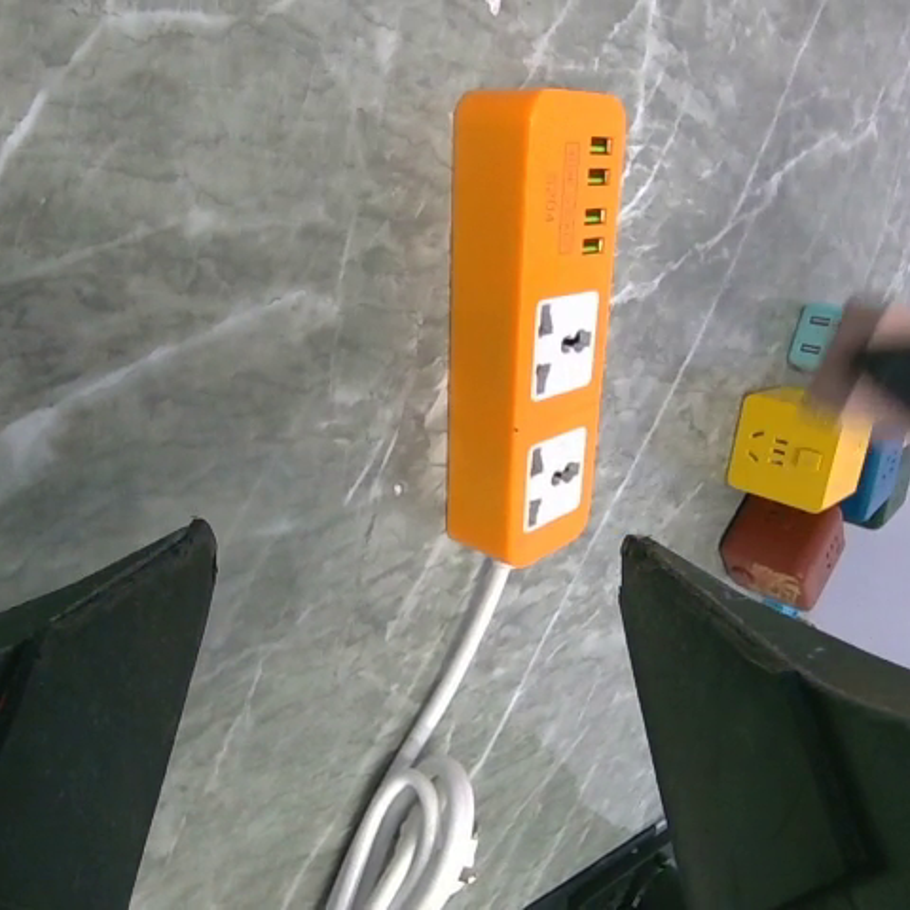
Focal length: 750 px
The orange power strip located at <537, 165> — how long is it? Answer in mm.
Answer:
156 millimetres
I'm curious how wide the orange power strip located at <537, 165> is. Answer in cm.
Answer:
5.6 centimetres
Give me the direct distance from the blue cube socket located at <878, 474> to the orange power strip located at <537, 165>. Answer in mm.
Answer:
390 millimetres
